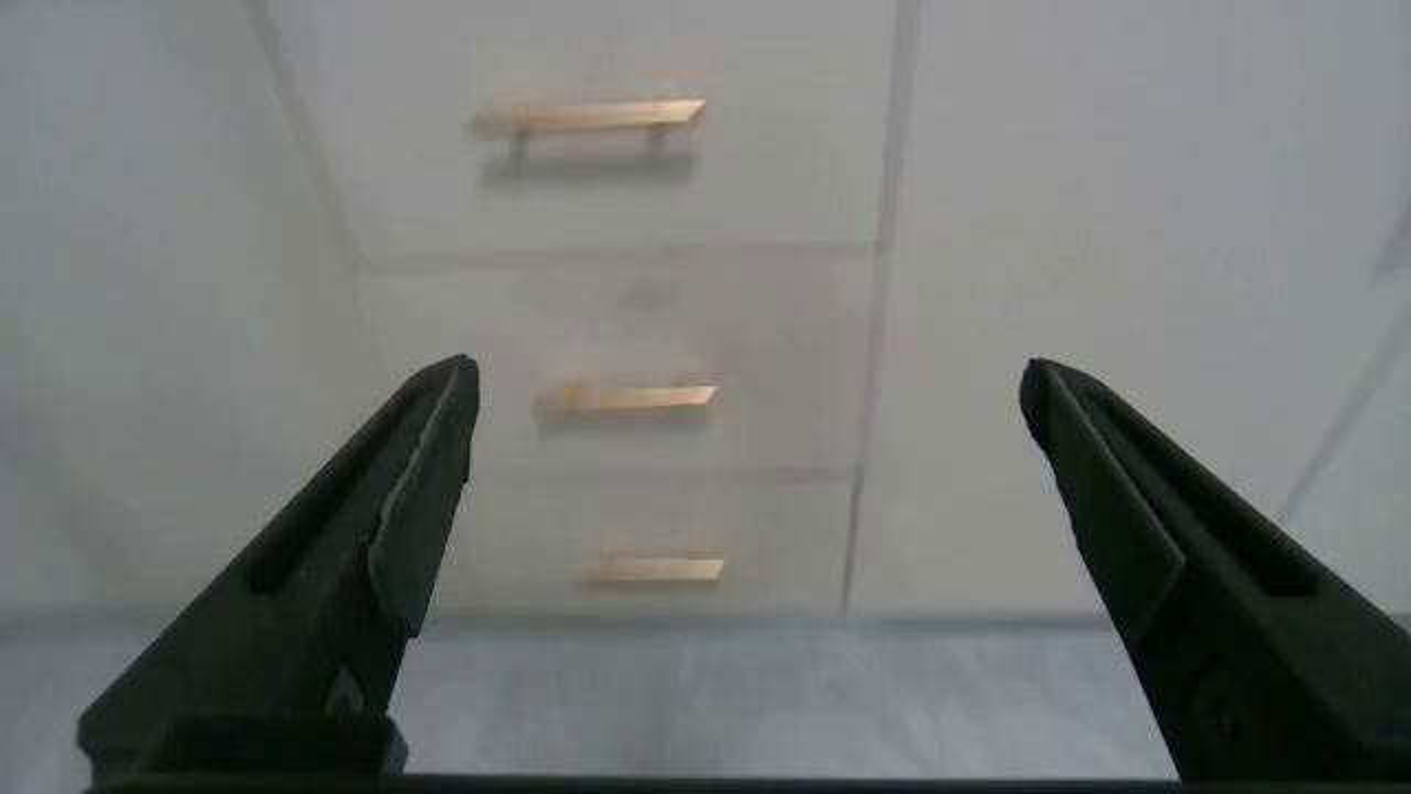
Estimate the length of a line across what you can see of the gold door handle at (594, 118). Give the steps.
Actual size ≈ 15.0 cm
Edges: (472, 122), (697, 115)
Size in pixels = √((697 - 472)² + (122 - 115)²) = 225 px
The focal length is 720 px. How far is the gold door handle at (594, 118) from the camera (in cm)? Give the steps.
Distance = focal length · actual size / size in pixels = 720 · 15.0 / 225 = 48.0 cm
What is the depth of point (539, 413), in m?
0.646
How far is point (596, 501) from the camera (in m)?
0.721
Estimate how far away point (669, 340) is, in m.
0.590
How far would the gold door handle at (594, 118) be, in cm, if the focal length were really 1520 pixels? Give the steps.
Distance = focal length · actual size / size in pixels = 1520 · 15.0 / 225 = 101.3 cm
